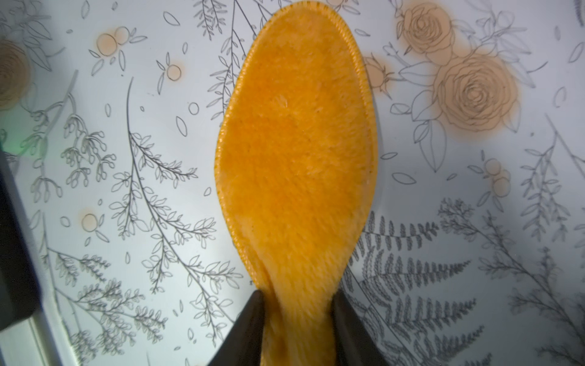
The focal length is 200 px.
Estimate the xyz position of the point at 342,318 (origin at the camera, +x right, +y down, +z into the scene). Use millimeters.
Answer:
(18, 47, 77)

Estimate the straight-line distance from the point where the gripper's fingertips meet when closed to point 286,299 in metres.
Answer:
0.013

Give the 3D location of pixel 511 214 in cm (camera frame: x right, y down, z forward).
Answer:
(11.0, 1.4, 10.4)

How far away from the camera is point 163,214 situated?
10.9cm

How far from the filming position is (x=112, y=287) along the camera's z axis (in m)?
0.108

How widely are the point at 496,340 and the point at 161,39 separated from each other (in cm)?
22.8

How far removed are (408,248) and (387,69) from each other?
8.8cm

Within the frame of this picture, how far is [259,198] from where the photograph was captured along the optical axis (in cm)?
9.4

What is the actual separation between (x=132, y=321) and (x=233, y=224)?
3.00 inches

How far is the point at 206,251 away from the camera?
107mm

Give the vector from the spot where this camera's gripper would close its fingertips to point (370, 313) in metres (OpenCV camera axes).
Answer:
(0.037, 0.010, 0.007)

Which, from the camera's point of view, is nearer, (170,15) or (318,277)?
(318,277)

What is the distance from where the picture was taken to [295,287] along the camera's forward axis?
86 millimetres

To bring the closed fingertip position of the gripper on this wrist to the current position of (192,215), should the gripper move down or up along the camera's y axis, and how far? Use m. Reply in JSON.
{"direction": "up", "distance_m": 0.036}

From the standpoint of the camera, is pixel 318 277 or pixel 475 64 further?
pixel 475 64

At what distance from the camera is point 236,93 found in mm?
102

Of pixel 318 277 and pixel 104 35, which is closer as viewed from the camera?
pixel 318 277

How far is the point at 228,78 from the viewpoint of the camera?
0.111 metres

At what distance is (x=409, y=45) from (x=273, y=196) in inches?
4.09

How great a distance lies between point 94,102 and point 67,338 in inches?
4.64

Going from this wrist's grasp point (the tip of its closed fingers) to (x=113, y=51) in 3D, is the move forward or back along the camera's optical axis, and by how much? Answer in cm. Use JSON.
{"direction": "forward", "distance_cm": 1.9}

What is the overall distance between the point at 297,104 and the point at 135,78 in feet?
0.304

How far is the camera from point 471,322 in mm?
101

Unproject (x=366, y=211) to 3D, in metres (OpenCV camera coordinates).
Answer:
(0.034, 0.012, 0.098)

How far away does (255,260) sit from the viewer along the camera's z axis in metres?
0.091
